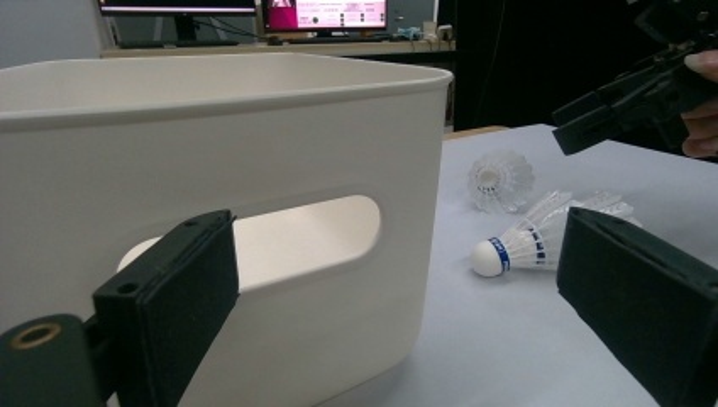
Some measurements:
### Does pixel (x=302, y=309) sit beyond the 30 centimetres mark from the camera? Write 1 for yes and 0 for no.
0

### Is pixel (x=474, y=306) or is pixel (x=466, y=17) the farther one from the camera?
Pixel (x=466, y=17)

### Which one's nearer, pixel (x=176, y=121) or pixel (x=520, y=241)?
Pixel (x=176, y=121)

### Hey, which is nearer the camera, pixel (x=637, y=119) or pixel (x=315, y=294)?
Pixel (x=315, y=294)

